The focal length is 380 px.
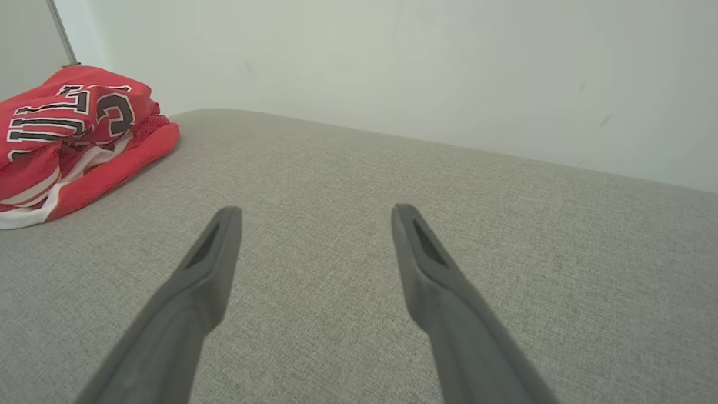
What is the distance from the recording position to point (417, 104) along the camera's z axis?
0.585 m

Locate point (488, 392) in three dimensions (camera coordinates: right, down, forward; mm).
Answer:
(21, 31, 62)

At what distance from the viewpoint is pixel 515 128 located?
52.6 centimetres

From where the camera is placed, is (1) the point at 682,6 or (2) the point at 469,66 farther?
(2) the point at 469,66

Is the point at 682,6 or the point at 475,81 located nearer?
the point at 682,6

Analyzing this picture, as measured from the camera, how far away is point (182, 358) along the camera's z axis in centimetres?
6.7

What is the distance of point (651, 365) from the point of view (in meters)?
0.173

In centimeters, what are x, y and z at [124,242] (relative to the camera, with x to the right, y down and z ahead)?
(-18.3, 3.2, 27.8)

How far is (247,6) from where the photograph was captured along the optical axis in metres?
0.664

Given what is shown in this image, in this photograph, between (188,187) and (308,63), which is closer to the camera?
(188,187)

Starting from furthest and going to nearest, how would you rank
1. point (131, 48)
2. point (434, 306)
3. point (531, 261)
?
point (131, 48)
point (531, 261)
point (434, 306)

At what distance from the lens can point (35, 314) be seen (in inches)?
9.04

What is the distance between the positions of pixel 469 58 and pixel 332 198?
1.090 feet

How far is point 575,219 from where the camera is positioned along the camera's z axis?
271 millimetres

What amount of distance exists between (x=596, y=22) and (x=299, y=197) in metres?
0.390

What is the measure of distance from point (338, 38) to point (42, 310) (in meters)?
0.534

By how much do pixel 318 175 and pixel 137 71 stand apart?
84.8 cm

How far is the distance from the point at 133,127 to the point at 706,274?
496 mm

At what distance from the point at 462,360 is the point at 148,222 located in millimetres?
300

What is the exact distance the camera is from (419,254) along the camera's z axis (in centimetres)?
8.9

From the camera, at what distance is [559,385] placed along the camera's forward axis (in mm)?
167

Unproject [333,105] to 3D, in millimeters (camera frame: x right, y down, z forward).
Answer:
(-44, -172, 664)

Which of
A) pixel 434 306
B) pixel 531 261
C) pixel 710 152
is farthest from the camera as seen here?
pixel 710 152
